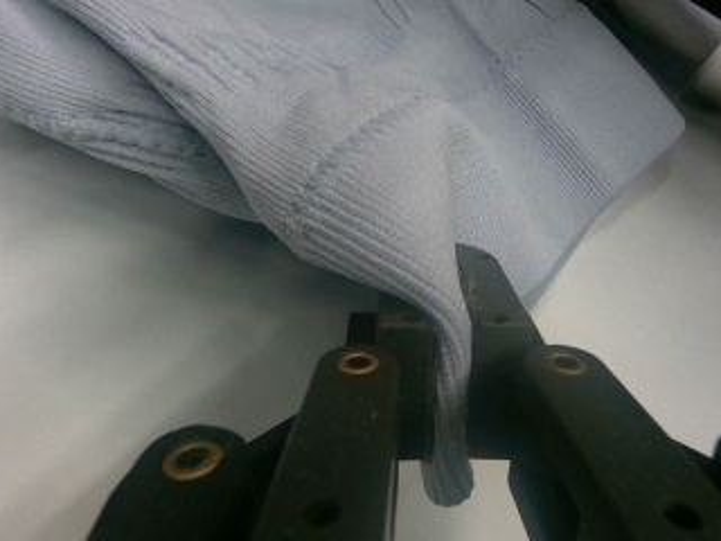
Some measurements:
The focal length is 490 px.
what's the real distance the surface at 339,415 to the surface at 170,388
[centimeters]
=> Best guess: 7.1 cm.
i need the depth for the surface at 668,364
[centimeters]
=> Around 14.8 cm.
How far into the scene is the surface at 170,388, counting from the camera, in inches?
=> Depth: 4.7 in.
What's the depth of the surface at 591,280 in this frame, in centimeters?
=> I'd say 15.5 cm.
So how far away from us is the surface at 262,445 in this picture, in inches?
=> Roughly 2.6 in.
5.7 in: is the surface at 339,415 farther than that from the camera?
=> no
